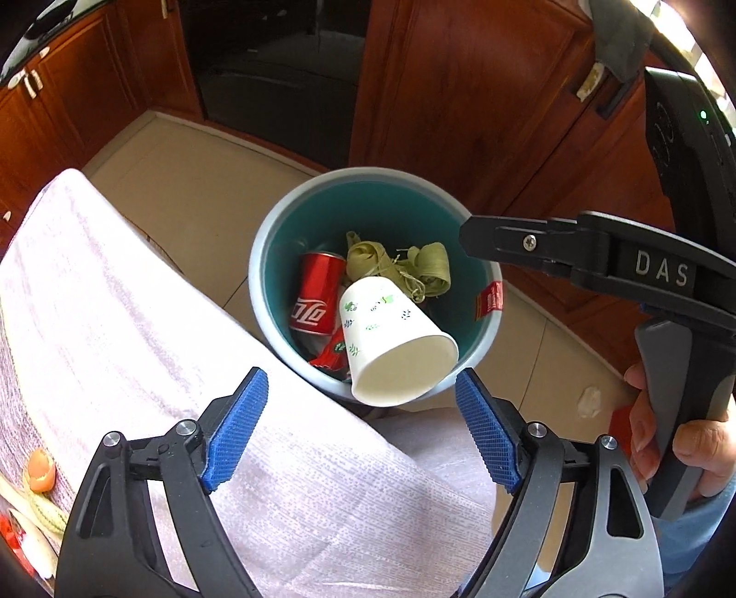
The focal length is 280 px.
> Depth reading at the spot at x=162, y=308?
149 millimetres.
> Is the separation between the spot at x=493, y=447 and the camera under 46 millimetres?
Nope.
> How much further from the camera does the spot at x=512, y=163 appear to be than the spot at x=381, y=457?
266 millimetres.
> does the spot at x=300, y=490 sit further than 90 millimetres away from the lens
Yep.
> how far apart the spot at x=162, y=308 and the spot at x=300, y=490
137 millimetres.
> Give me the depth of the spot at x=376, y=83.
405 millimetres.
